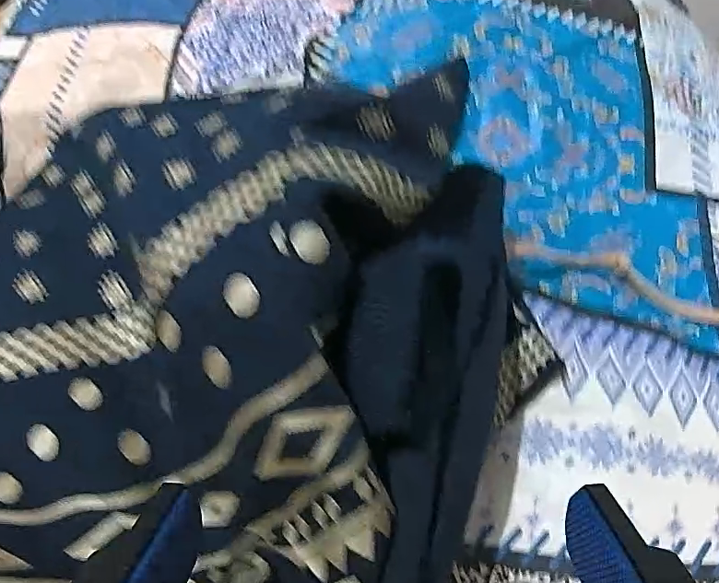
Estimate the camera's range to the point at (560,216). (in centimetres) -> about 29.7 centimetres
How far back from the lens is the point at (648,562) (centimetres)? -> about 7.7 centimetres
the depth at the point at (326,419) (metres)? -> about 0.139 metres
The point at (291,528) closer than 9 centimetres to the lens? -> no
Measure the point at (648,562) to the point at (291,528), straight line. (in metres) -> about 0.085 metres
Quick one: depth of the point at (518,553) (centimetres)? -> about 17.8 centimetres
